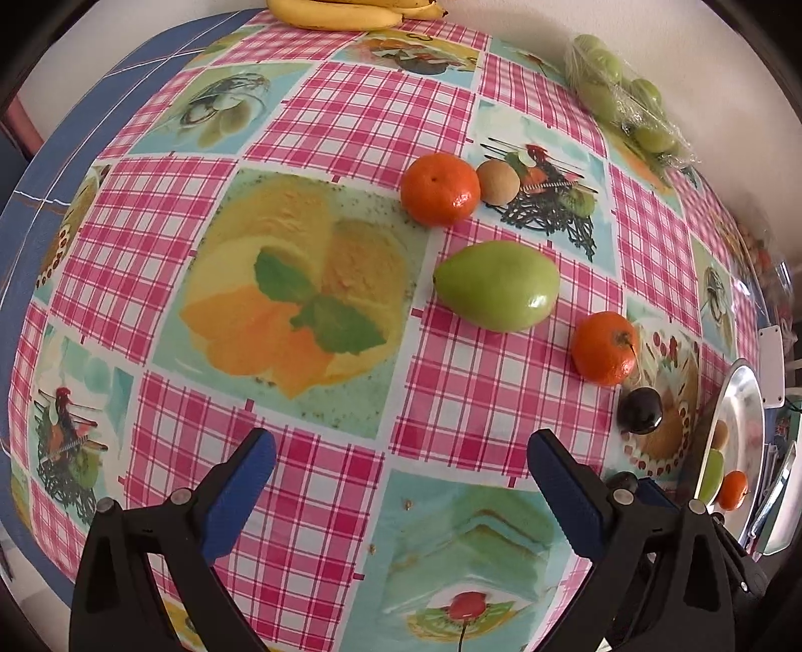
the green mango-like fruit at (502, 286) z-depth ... 11 cm
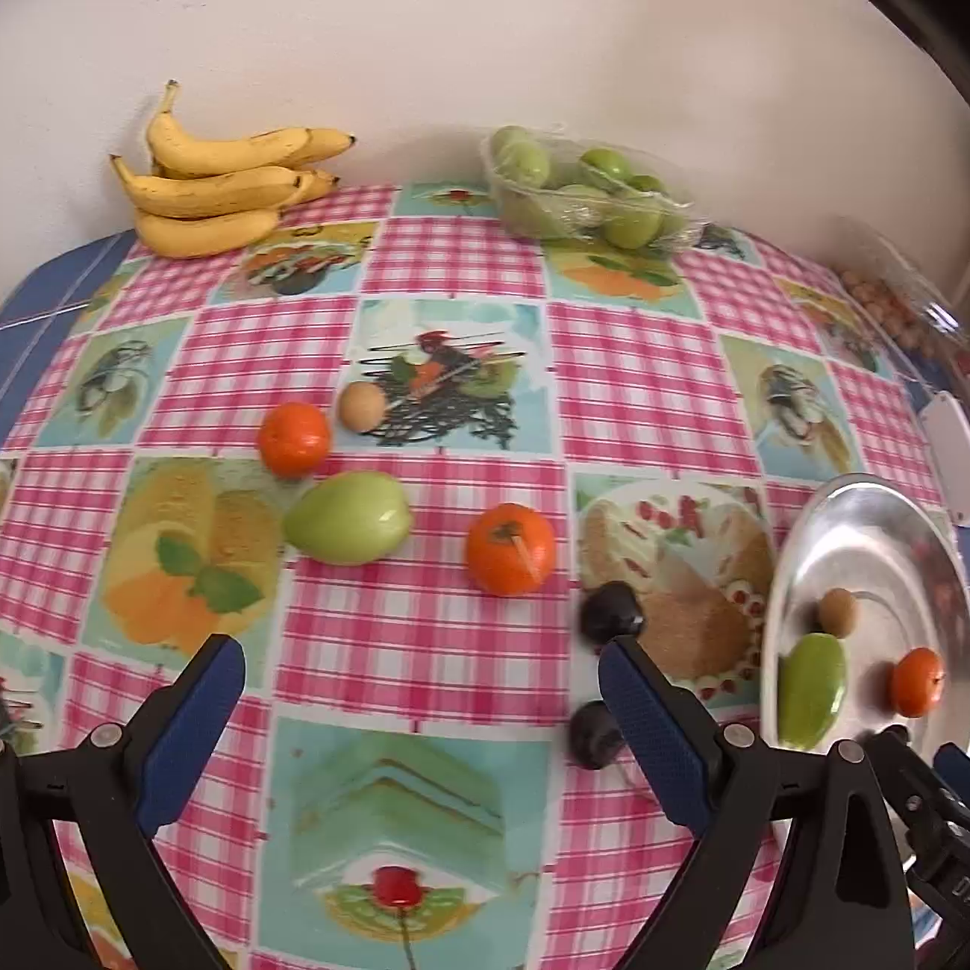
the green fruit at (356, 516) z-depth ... 18 cm
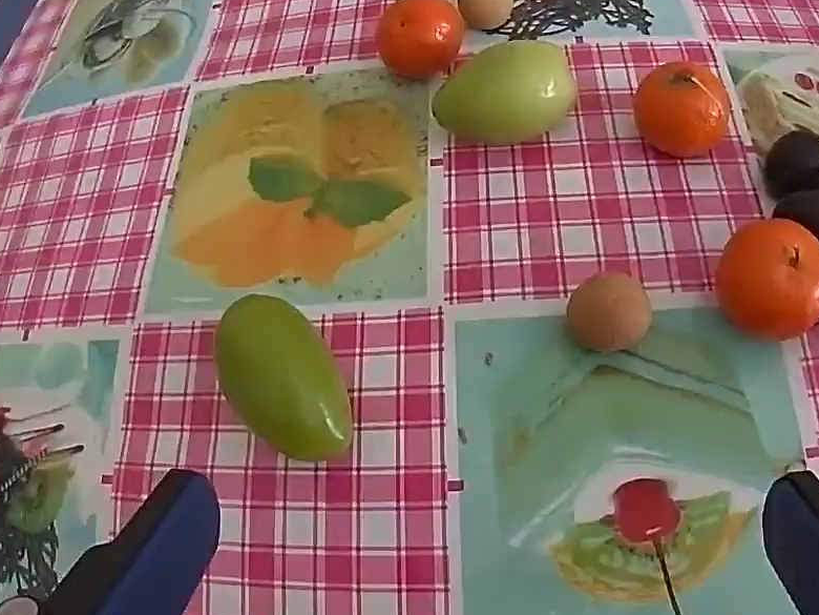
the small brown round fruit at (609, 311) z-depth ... 20 cm
